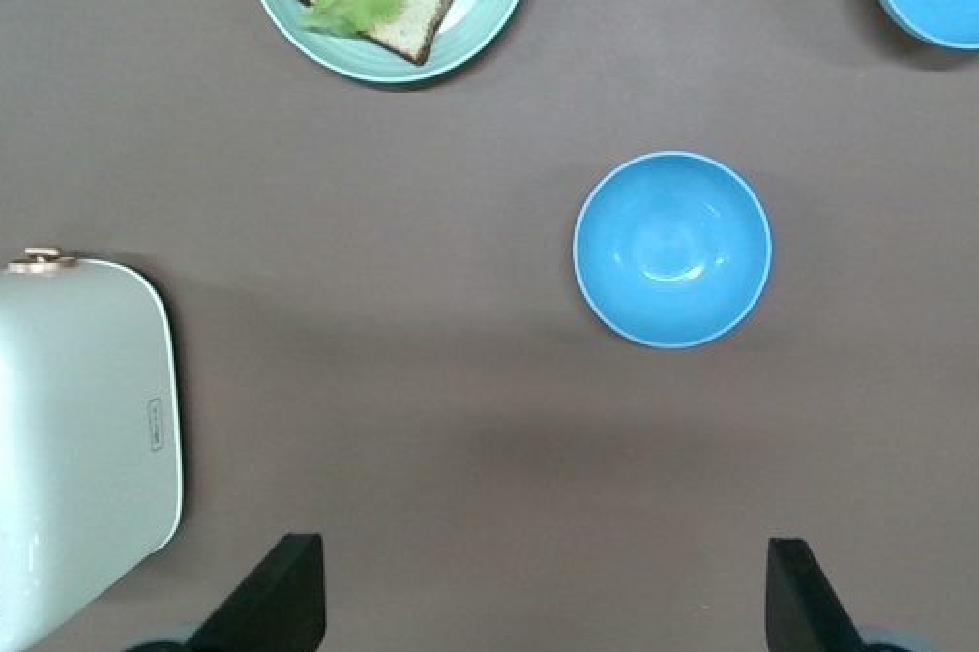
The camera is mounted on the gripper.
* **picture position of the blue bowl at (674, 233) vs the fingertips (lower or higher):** higher
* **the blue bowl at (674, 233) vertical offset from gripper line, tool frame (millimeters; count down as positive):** -57
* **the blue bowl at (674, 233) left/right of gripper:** right
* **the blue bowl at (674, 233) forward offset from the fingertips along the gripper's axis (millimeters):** 380
